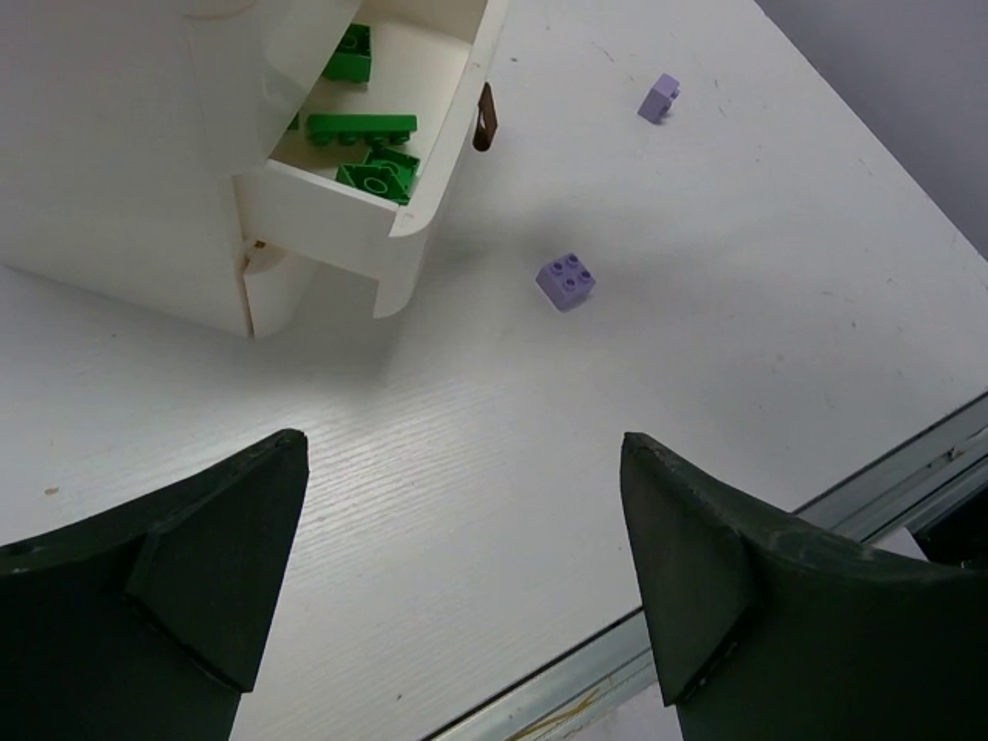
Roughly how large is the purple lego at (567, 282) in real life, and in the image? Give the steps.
Physical size ≈ 3.7 cm
Opposite edges: (551, 262), (581, 300)
Apparent size = √((581 - 551)² + (300 - 262)²) = 48 px
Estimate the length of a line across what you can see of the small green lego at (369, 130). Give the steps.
Physical size ≈ 6.3 cm
Opposite edges: (306, 130), (414, 130)
Apparent size = 414 - 306 = 108 px
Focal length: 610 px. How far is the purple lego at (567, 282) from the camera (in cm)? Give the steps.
Distance = focal length · physical size / apparent size = 610 · 3.7 / 48 = 47.0 cm
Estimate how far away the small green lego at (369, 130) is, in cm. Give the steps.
Distance = focal length · physical size / apparent size = 610 · 6.3 / 108 = 35.6 cm
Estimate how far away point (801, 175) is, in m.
0.623
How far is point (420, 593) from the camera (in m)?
0.358
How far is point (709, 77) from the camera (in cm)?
66.0
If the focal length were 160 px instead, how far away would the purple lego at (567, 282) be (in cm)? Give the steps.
Distance = focal length · physical size / apparent size = 160 · 3.7 / 48 = 12.3 cm
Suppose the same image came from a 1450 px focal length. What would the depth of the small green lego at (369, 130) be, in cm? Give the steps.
Distance = focal length · physical size / apparent size = 1450 · 6.3 / 108 = 84.6 cm
